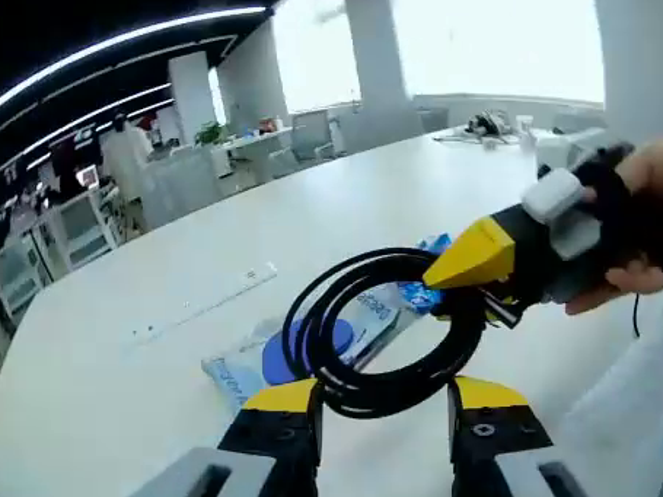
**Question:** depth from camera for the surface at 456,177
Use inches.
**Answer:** 30.4 inches

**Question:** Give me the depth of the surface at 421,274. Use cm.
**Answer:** 16.4 centimeters

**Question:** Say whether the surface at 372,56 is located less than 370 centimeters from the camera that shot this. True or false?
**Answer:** true

